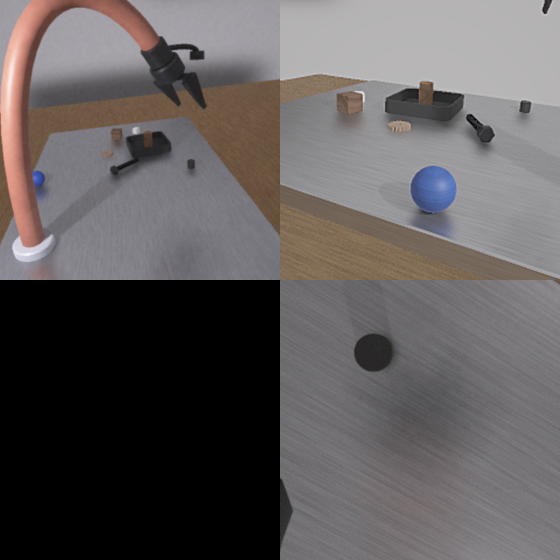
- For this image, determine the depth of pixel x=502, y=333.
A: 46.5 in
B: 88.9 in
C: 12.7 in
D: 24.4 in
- C
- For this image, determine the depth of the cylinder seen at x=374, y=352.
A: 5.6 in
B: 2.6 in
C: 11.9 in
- C
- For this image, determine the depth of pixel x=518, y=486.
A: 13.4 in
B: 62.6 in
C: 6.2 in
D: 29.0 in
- A
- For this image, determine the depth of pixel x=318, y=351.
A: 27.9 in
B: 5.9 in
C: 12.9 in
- C
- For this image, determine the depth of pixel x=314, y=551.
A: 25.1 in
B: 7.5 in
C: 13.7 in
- C
